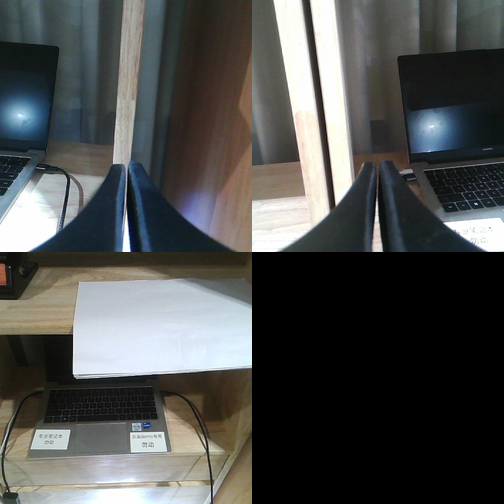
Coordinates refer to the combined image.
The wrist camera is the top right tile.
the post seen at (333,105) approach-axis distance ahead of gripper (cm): 10.4
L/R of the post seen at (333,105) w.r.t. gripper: left
